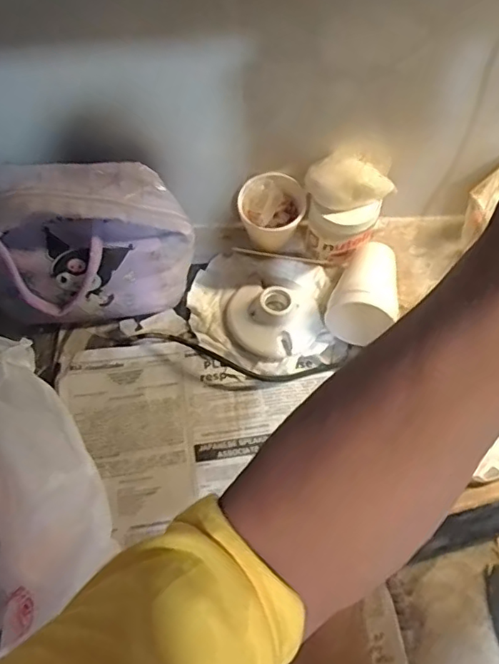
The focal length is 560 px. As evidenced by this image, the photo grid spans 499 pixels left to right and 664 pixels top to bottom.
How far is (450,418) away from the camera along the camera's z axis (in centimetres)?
18.2

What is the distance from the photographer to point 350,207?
2.030 feet

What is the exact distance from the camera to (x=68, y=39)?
2.893ft

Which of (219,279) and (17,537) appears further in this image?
(219,279)

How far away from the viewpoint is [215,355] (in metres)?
0.65

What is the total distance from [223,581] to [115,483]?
0.38 meters

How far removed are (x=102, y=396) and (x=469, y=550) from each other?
0.41 m

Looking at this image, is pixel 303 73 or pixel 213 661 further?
pixel 303 73

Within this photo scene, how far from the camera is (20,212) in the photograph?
1.750ft

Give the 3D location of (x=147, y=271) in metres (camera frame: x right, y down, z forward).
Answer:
(-0.116, -0.069, 0.632)

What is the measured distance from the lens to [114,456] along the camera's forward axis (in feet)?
1.99

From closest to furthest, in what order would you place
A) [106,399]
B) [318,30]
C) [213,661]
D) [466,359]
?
[466,359]
[213,661]
[106,399]
[318,30]

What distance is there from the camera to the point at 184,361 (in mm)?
650

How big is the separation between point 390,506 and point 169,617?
0.10 metres

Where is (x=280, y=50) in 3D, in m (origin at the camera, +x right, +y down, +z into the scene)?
(0.050, -0.455, 0.886)

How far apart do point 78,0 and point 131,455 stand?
0.64 metres

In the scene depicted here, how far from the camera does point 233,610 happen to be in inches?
9.62

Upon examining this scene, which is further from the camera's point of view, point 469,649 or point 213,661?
point 469,649

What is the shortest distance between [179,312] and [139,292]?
2.37 inches

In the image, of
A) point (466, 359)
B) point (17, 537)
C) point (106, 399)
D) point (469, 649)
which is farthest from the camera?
point (106, 399)

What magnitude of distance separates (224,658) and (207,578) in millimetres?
30

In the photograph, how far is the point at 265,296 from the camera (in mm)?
642

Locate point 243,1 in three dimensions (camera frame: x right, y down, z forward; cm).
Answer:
(-0.8, -50.6, 83.2)
